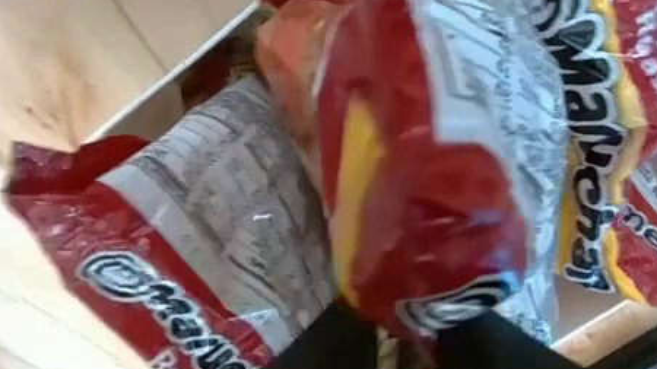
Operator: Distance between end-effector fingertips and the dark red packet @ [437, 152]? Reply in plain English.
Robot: Estimated at 0.051 metres.
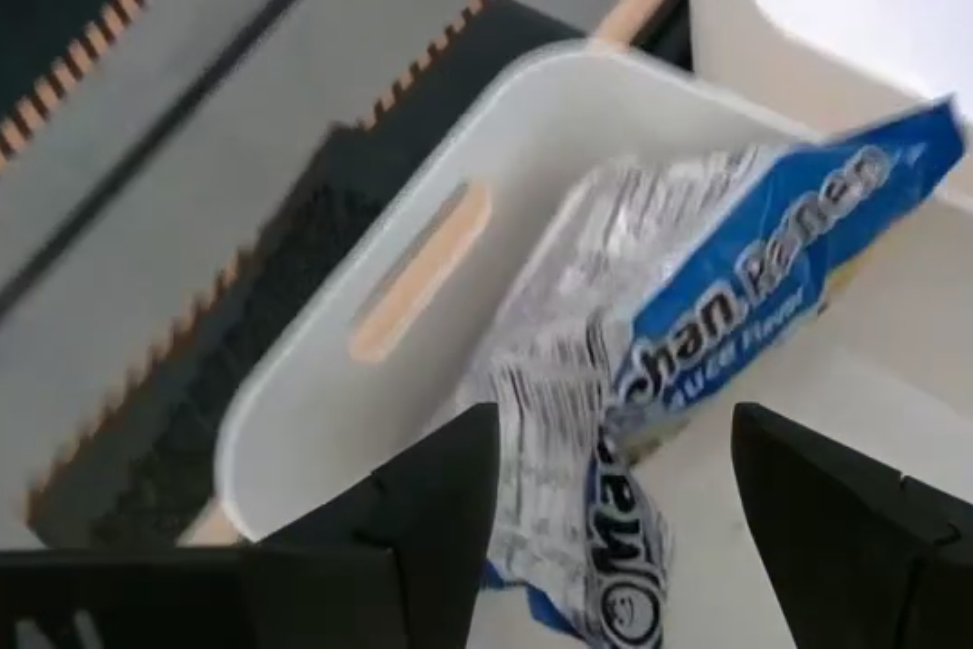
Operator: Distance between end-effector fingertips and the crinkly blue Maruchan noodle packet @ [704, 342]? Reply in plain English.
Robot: Estimated at 0.029 metres.
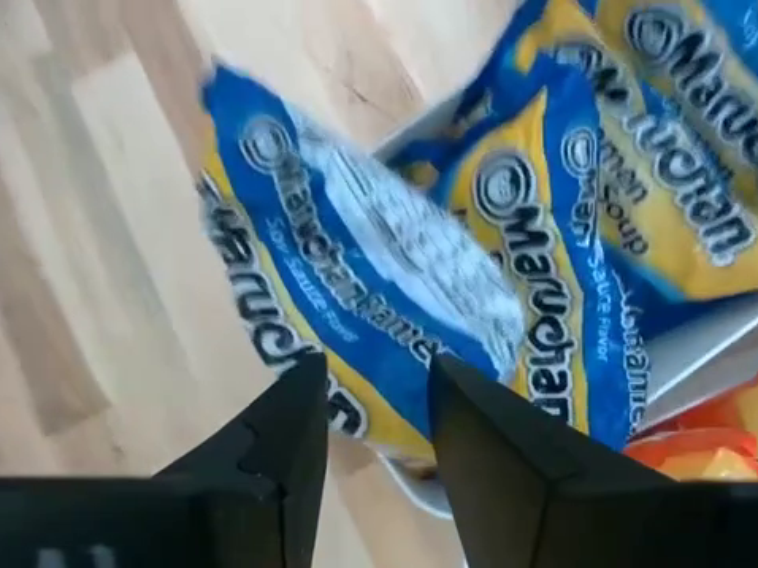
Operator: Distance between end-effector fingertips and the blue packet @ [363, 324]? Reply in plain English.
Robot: Estimated at 0.026 metres.
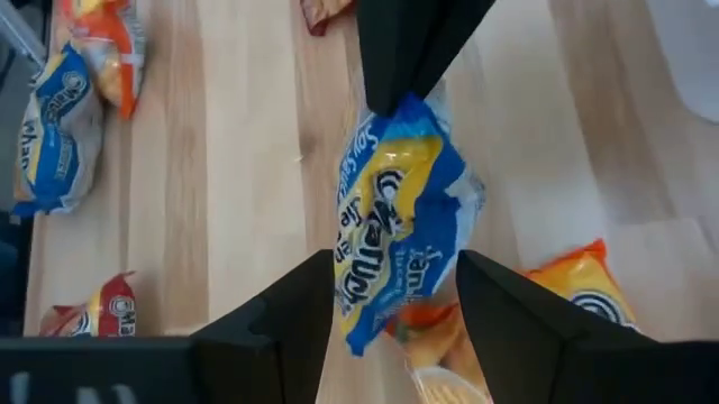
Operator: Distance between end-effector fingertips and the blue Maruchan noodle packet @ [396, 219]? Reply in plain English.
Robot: Estimated at 0.015 metres.
